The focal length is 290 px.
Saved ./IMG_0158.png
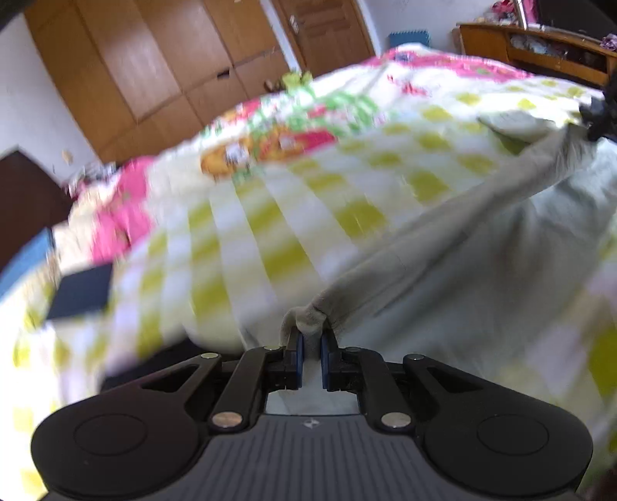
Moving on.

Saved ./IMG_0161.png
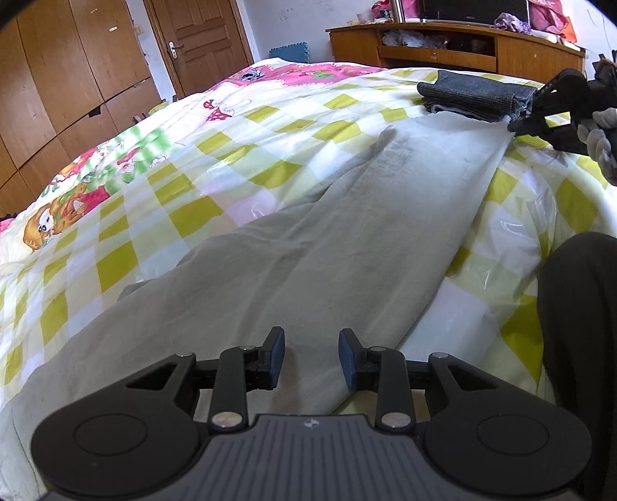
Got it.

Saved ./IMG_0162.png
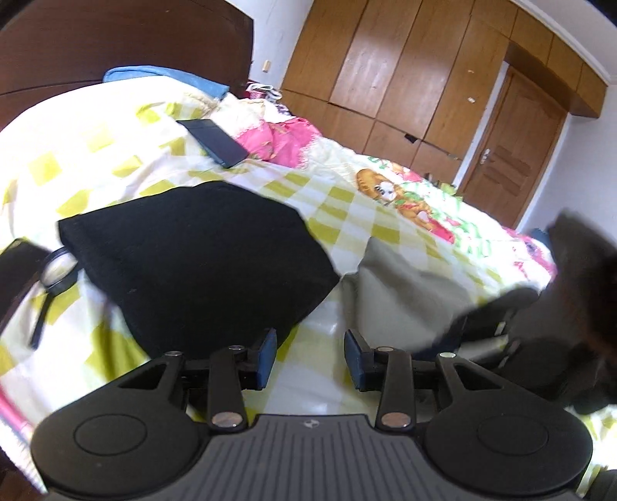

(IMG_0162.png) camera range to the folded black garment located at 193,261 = 23.2 centimetres.
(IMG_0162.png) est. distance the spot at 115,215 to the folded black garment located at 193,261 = 9.6 centimetres.
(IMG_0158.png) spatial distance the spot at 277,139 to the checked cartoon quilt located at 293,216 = 36.3 centimetres.
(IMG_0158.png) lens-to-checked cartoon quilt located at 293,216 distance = 42.1 centimetres.
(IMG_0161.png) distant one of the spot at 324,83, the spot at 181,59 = The spot at 181,59.
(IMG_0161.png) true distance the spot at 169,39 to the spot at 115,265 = 283.7 centimetres.
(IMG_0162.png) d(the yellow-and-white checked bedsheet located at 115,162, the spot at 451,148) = 244.8 centimetres.
